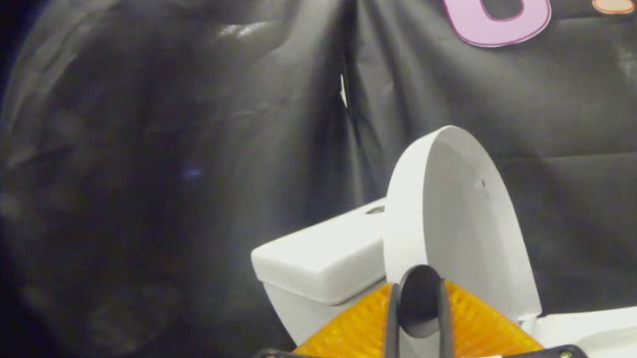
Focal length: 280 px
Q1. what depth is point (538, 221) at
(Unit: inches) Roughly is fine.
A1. approximately 20 inches

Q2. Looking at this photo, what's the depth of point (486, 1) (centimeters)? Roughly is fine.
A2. approximately 50 centimeters

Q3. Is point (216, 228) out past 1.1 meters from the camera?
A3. no

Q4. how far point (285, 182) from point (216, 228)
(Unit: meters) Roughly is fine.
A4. approximately 0.21 meters

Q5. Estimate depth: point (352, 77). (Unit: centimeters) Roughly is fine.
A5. approximately 79 centimeters

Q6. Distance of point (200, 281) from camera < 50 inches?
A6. yes

